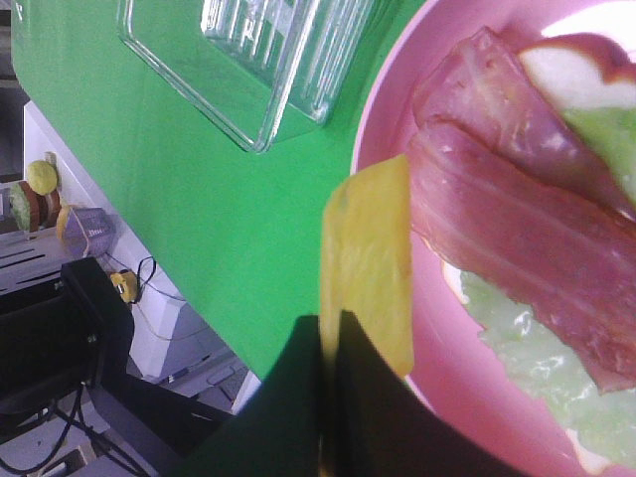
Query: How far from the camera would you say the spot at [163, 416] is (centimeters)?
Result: approx. 48.8 centimeters
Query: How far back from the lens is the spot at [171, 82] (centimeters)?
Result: approx. 25.3 centimeters
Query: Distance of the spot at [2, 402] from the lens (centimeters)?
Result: approx. 40.2 centimeters
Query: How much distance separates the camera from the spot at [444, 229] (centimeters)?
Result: approx. 18.5 centimeters
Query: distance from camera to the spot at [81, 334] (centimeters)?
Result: approx. 44.9 centimeters
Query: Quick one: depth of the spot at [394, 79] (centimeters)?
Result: approx. 19.4 centimeters
